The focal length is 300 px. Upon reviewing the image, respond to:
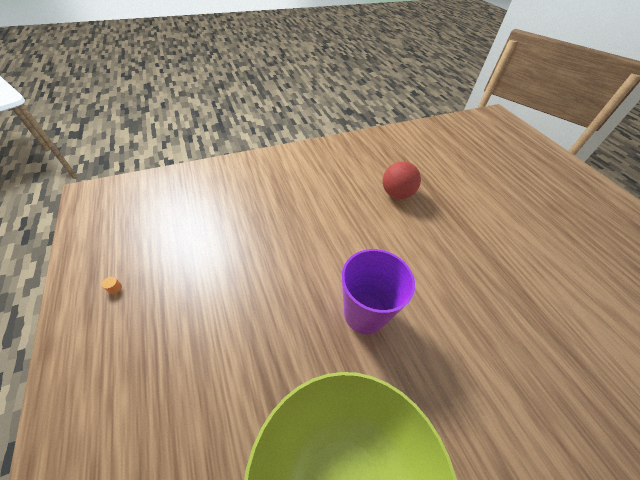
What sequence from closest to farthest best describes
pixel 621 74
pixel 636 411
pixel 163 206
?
pixel 636 411 < pixel 163 206 < pixel 621 74

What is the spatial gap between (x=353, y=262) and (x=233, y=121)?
6.907ft

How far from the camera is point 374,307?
1.355 feet

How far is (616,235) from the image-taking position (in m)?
0.523

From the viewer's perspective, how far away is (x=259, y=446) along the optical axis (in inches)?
10.44

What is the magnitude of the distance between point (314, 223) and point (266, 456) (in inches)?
12.95

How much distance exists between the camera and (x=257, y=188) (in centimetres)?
55.8

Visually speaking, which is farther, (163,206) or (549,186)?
(549,186)

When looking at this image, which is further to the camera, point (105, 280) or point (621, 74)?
point (621, 74)

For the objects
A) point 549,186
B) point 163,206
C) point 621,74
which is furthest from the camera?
point 621,74

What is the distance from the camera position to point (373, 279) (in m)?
0.398

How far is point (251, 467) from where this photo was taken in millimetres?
253

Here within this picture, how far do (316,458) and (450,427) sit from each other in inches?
5.95

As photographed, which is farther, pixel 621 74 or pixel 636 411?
pixel 621 74

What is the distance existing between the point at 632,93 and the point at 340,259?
1.811m

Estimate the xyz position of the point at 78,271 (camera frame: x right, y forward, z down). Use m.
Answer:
(-0.349, 0.432, 0.045)

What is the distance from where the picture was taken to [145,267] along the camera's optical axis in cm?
44.1

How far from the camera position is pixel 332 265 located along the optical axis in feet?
1.503

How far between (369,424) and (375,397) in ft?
0.111

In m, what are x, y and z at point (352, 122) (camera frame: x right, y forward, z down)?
(0.241, 2.218, -0.871)

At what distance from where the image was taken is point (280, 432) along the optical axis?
29.1 centimetres

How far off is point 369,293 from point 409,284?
0.086 meters

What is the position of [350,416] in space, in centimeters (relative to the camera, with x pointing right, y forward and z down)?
(3.3, 32.1, 18.9)
